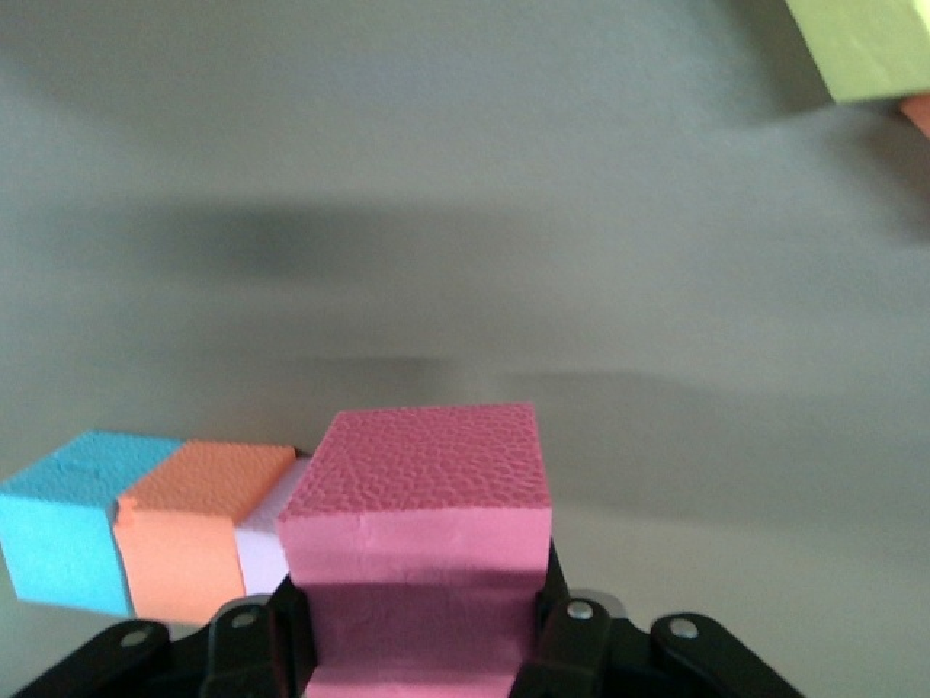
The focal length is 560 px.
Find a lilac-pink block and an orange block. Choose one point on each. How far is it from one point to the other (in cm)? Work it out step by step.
Lilac-pink block: at (414, 524), depth ≈ 11.4 cm
Orange block: at (179, 516), depth ≈ 23.3 cm
Difference across the image ≈ 11.5 cm
Depth difference = 23.3 - 11.4 = 11.9 cm
Distance = √(difference across the image² + depth difference²) = √(11.5² + 11.9²) = 16.5 cm
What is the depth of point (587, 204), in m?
0.217
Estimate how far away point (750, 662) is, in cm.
9.6
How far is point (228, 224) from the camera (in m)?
0.243
